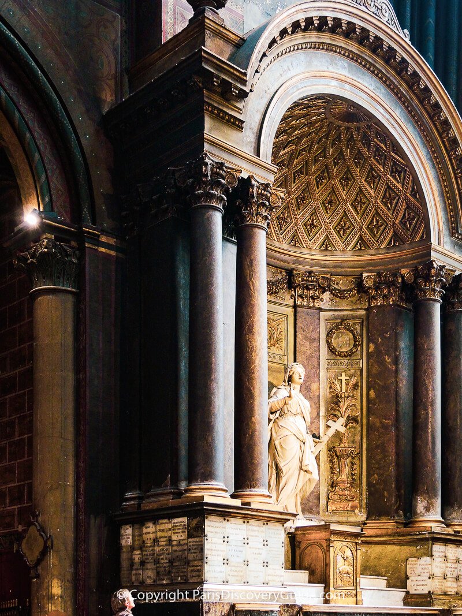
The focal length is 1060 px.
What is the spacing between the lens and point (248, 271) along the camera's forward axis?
1286cm

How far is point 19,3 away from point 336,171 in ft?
20.0

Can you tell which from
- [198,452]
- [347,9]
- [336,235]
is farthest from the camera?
[336,235]

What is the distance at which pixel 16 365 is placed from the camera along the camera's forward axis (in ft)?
46.1

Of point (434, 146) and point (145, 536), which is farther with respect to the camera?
point (434, 146)

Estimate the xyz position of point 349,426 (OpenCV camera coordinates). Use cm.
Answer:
(189, 188, 1678)

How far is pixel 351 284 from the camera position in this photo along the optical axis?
17188 mm

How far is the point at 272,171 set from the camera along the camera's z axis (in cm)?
1348

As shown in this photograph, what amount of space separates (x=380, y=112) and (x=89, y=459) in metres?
6.79

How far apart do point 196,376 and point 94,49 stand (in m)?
4.56

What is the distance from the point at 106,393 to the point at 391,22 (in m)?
7.39

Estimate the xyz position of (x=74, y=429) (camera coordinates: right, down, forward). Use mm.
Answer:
(-1875, 1451, 12633)

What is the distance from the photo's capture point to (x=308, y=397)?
16688 millimetres

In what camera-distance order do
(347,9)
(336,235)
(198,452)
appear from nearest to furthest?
1. (198,452)
2. (347,9)
3. (336,235)

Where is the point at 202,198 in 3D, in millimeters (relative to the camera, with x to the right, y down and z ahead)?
(-338, -1289, 12477)

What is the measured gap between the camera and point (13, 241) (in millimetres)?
13406

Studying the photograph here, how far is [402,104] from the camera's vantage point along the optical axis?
15.9 meters

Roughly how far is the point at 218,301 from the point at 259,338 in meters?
0.76

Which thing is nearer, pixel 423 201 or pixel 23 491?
pixel 23 491

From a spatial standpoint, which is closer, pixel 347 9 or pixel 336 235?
pixel 347 9

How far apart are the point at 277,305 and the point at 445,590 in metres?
4.95

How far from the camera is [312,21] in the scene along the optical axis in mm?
14289

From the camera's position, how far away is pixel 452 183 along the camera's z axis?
648 inches
